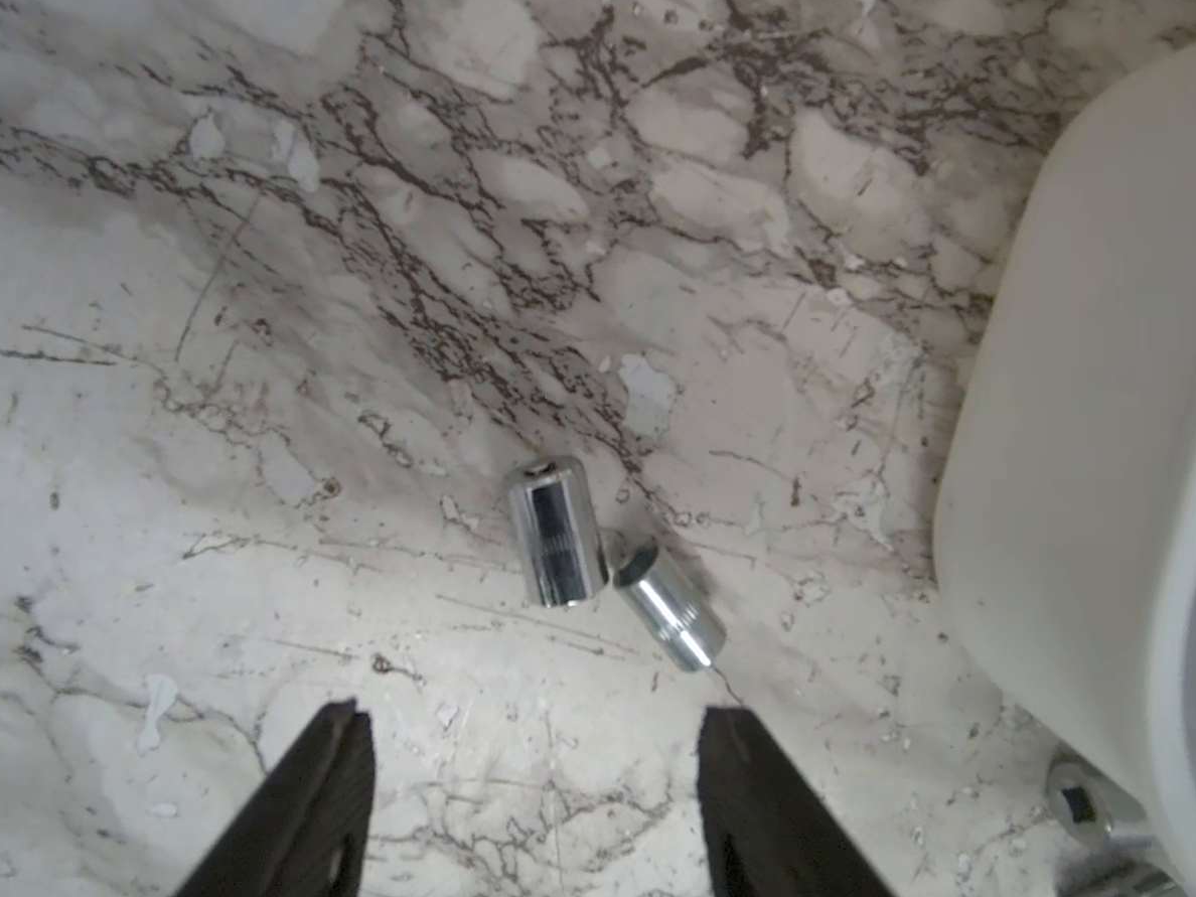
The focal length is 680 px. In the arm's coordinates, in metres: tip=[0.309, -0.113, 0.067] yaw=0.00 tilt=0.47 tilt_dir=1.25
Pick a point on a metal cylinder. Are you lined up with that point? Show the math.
Metal cylinder: pixel (547, 490)
Going straight down, the gripper lands at: (491, 587)
Error right in the image ≈ 0.009 m
Error up in the image ≈ 0.024 m
Image right, in the arm's axes = (cos(yaw), sin(yaw)) = (cos(0.00), sin(0.00)) = (1.000, 0.000)
Image up, in the arm's axes = (-sin(yaw), cos(yaw)) = (0.000, 1.000)
Move = error right × image right + error up × image up = 0.009 × (1.000, 0.000) + 0.024 × (0.000, 1.000) = (0.009, 0.024) m
Target = tip + move = (0.309, -0.113) + (0.009, 0.024) = (0.318, -0.089) m
Length of the move = √(0.009² + 0.024²) = 0.026 m
Lined up (within 0.02 m)? 0.026 ≥ 0.02, so no
